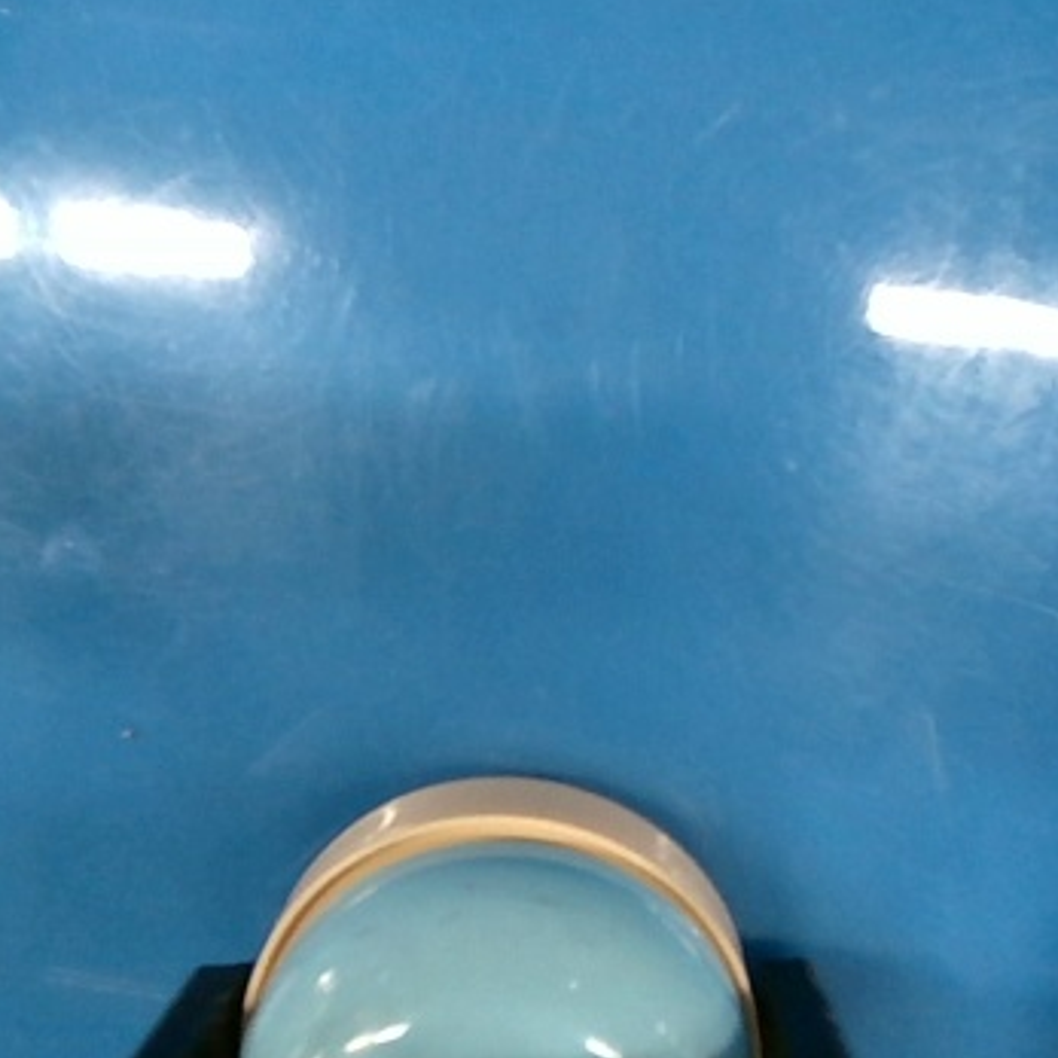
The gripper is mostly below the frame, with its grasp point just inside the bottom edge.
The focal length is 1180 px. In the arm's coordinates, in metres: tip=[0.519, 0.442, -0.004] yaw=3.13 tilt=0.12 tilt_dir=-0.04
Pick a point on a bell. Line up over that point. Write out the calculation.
Bell: at (501, 1050)
Going straight down, the gripper lands at: (502, 1007)
Offset right in the image ~ 0.007 m
Offset up in the image ~ 0.017 m (measured in the arm's xy plane; from this camera angle, the point appears below the landing spot)
Image right, in the arm's axes = (cos(yaw), sin(yaw)) = (cos(3.13), sin(3.13)) = (-1.000, 0.012)
Image up, in the arm's axes = (-sin(yaw), cos(yaw)) = (-0.012, -1.000)
Move = offset right * image right + offset up * image up = 0.007 * (-1.000, 0.012) + 0.017 * (-0.012, -1.000) = (-0.007, -0.017) m
New position = tip + move = (0.519, 0.442) + (-0.007, -0.017) = (0.512, 0.425) m
Distance to move = sqrt((-0.007)**2 + (-0.017)**2) = 0.018 m
Lined up before the move (within 0.02 m)? 0.018 < 0.02, so yes
